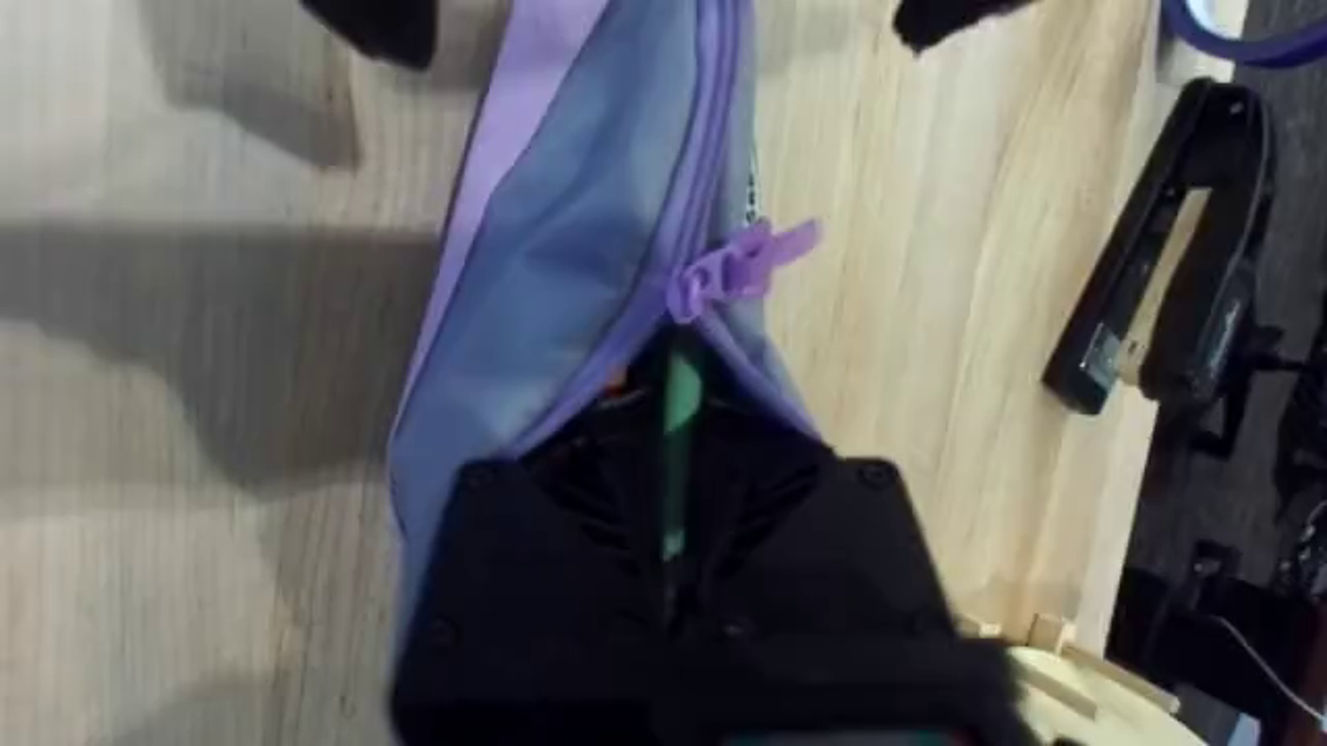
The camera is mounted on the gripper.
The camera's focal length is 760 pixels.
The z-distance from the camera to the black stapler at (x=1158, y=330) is 35.4 centimeters.
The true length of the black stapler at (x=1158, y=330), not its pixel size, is 15.1 centimeters.
